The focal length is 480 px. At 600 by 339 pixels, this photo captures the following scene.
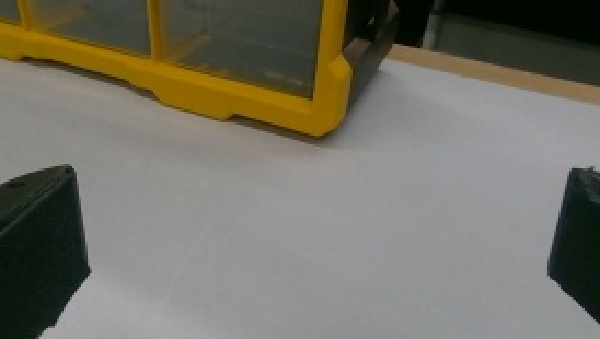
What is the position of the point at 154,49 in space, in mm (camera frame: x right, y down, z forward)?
(-98, -81, 314)

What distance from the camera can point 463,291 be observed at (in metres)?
0.213

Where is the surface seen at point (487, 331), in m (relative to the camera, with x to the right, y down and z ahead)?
(0.076, 0.066, 0.197)

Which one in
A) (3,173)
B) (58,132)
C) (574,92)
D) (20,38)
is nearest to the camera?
(3,173)

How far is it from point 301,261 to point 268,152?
0.091 m

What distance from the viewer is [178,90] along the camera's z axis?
0.313m

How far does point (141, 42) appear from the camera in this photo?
32.1 centimetres

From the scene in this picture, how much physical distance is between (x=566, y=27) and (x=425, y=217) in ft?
4.907

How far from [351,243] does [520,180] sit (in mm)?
119

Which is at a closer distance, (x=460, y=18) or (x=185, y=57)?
(x=185, y=57)

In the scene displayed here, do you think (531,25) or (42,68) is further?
(531,25)

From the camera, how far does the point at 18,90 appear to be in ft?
1.081

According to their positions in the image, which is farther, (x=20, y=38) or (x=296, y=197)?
(x=20, y=38)

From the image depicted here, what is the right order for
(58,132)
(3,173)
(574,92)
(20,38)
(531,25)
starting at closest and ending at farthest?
(3,173)
(58,132)
(20,38)
(574,92)
(531,25)

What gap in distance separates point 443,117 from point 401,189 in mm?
99

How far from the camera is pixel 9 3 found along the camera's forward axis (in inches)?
13.87

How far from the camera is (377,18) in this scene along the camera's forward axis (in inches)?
12.85

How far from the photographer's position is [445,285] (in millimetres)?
215

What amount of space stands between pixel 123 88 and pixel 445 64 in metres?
0.305

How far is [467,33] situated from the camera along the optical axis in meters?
1.622

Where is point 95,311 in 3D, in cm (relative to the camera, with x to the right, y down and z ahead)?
(-8.4, 5.8, 18.9)

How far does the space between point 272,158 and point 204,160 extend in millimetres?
40

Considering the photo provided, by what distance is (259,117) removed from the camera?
0.979 feet
